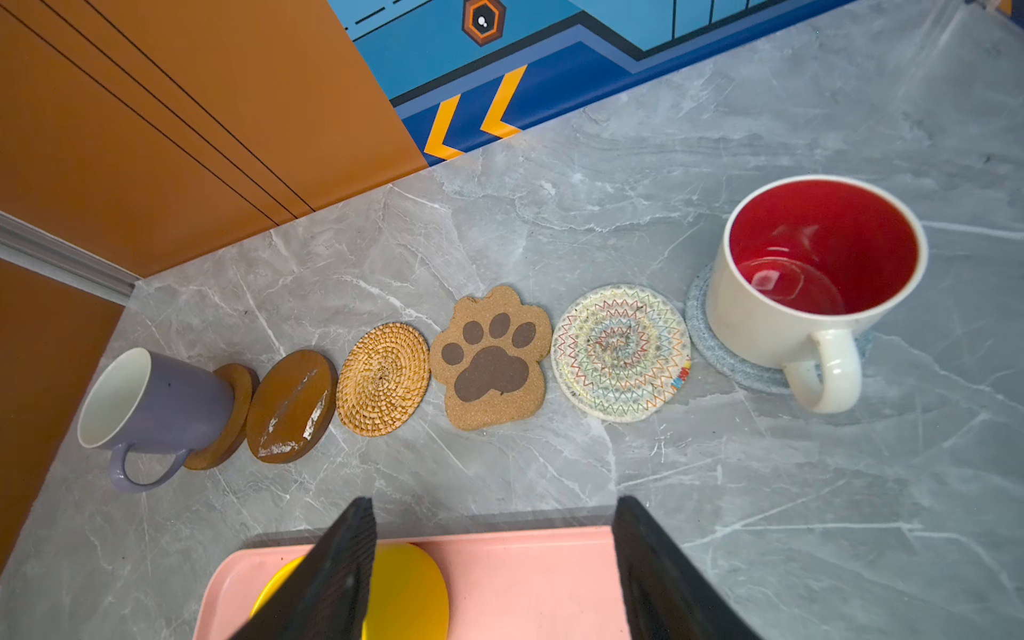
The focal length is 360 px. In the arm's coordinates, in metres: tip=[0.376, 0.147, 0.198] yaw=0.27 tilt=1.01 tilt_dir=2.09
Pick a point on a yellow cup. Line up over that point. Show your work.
Yellow cup: at (407, 612)
Where the gripper would land: (593, 517)
Offset right in the image: about -0.100 m
Offset up in the image: about -0.043 m
Image right, in the arm's axes = (cos(yaw), sin(yaw)) = (cos(0.27), sin(0.27)) = (0.964, 0.267)
Image up, in the arm's axes = (-sin(yaw), cos(yaw)) = (-0.267, 0.964)
Move = offset right * image right + offset up * image up = -0.100 * (0.964, 0.267) + (-0.043) * (-0.267, 0.964) = (-0.085, -0.068) m
New position = tip + move = (0.376, 0.147) + (-0.085, -0.068) = (0.291, 0.079) m
Length of the move = sqrt((-0.085)^2 + (-0.068)^2) = 0.109 m
Lined up already (within 0.02 m)? 0.109 >= 0.02, so no
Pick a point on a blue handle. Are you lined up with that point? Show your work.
Blue handle: at (119, 476)
Where the gripper would land: (593, 517)
Offset right in the image: about -0.389 m
Offset up in the image: about 0.031 m
Image right, in the arm's axes = (cos(yaw), sin(yaw)) = (cos(0.27), sin(0.27)) = (0.964, 0.267)
Image up, in the arm's axes = (-sin(yaw), cos(yaw)) = (-0.267, 0.964)
Move = offset right * image right + offset up * image up = -0.389 * (0.964, 0.267) + 0.031 * (-0.267, 0.964) = (-0.383, -0.074) m
New position = tip + move = (0.376, 0.147) + (-0.383, -0.074) = (-0.007, 0.073) m
Length of the move = sqrt((-0.383)^2 + (-0.074)^2) = 0.390 m
Lined up (within 0.02 m)? 0.390 >= 0.02, so no
